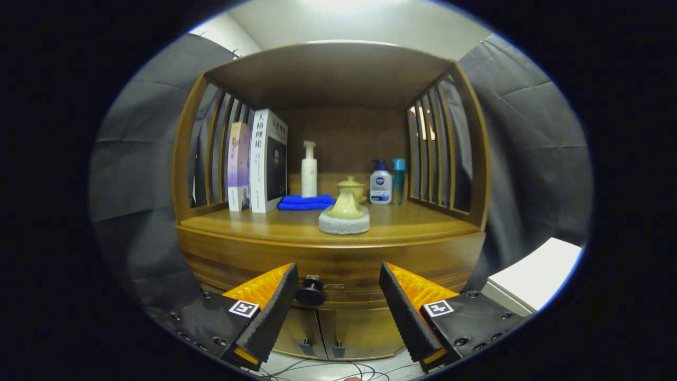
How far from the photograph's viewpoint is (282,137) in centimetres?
44.4

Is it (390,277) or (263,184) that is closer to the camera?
(390,277)

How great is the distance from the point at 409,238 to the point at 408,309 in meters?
0.151

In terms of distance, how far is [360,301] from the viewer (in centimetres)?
21.2

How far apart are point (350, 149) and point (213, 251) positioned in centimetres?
49.9

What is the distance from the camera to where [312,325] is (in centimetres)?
22.7

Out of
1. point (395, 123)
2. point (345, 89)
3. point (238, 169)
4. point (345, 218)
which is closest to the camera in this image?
point (345, 218)

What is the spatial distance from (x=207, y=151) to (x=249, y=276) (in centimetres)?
32.3

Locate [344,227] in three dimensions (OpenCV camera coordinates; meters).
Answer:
(0.001, 0.046, 0.226)

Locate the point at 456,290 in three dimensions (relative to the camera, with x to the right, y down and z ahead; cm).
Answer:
(19.9, 18.6, 21.0)

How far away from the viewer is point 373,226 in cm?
26.7

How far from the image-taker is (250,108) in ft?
1.494

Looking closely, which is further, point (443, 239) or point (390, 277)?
point (443, 239)

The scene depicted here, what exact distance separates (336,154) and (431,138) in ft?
0.989

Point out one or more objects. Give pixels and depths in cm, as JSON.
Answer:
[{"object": "knob", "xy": [310, 292], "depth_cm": 16.6}]

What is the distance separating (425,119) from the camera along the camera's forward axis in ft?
1.285

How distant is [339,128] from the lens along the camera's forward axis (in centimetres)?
54.1

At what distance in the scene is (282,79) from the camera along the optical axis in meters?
0.316
